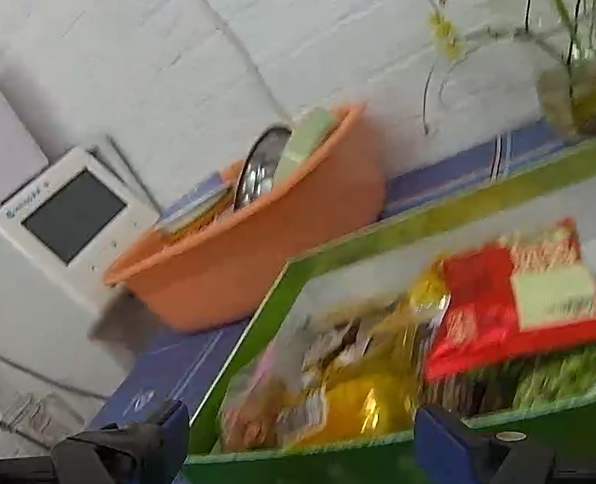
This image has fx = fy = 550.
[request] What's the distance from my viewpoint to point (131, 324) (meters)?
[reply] 0.817 m
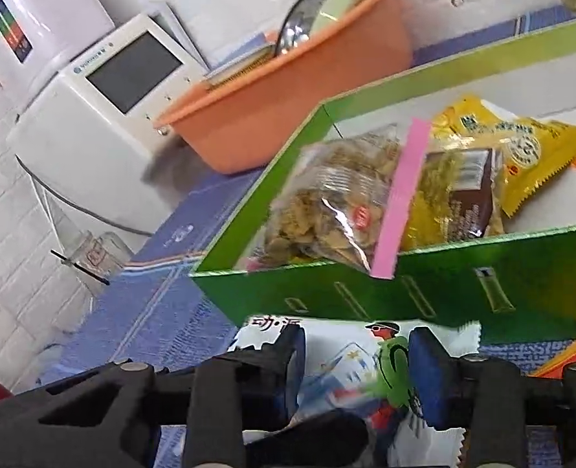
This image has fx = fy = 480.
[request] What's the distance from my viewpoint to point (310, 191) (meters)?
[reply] 0.213 m
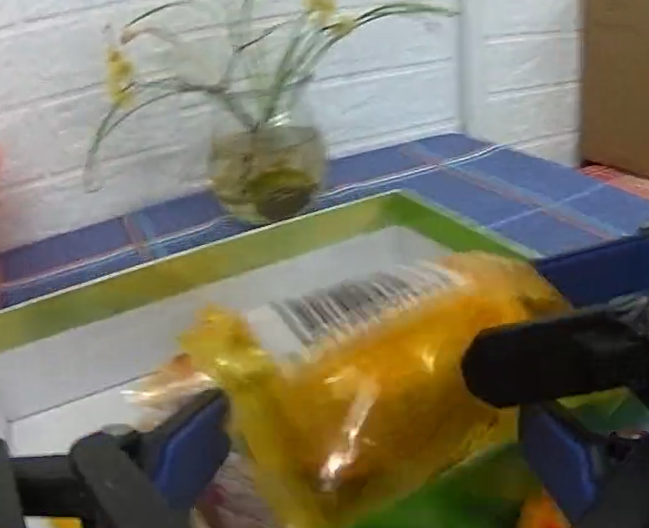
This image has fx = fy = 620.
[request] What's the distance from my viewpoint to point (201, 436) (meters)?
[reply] 0.130 m
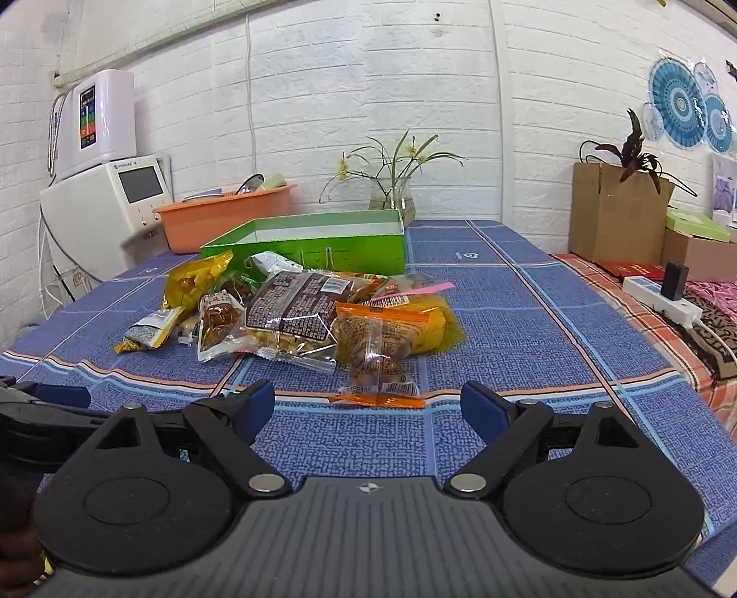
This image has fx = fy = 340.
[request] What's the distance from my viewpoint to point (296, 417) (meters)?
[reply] 0.225 m
